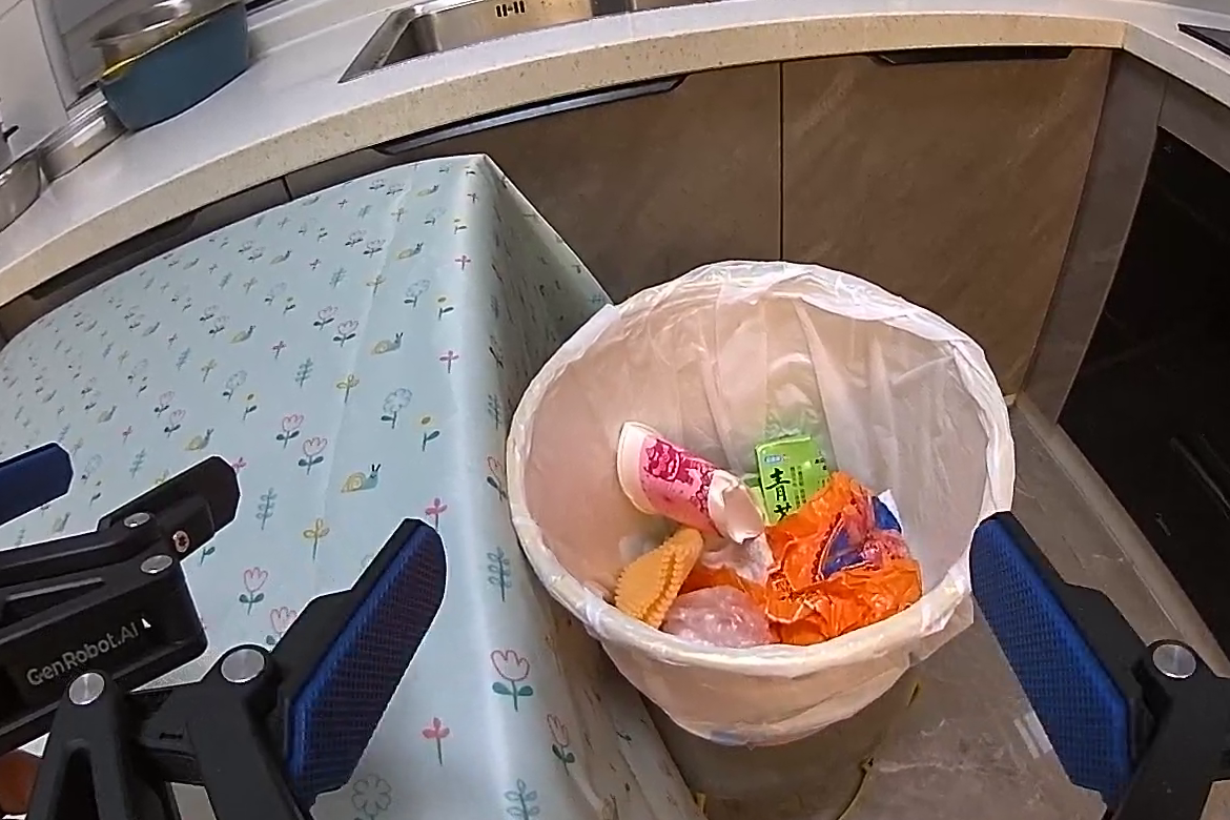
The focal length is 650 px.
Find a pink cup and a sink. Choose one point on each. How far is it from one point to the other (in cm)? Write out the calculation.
Pink cup: pixel (674, 474), depth ≈ 39.0 cm
Sink: pixel (588, 1), depth ≈ 91.9 cm
Offset across the image ≈ 64.5 cm
Depth offset = 91.9 − 39.0 = 52.9 cm
Straight-line distance = √(offset across the image² + depth offset²) = √(64.5² + 52.9²) = 83.4 cm
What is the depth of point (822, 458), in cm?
44.3
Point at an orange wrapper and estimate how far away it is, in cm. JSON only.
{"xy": [837, 569], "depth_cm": 34.9}
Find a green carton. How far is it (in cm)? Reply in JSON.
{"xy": [788, 474], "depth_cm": 43.7}
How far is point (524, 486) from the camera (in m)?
0.292
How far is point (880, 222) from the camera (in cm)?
77.8
